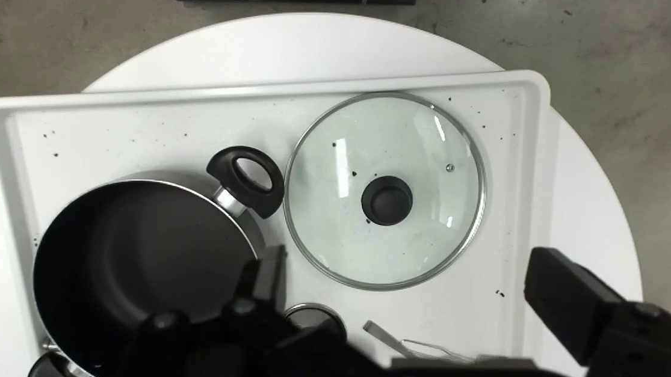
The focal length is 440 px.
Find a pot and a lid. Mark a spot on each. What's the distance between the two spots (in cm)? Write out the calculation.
Pot: pixel (158, 254), depth ≈ 57.8 cm
Lid: pixel (381, 241), depth ≈ 56.7 cm
Gap across the image ≈ 29.0 cm
Depth gap = 57.8 − 56.7 = 1.1 cm
Total distance = √(gap across the image² + depth gap²) = √(29.0² + 1.1²) = 29.0 cm
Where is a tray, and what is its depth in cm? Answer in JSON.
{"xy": [260, 89], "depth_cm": 51.0}
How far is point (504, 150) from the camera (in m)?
0.528
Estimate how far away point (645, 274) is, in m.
1.318
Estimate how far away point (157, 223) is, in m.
0.565
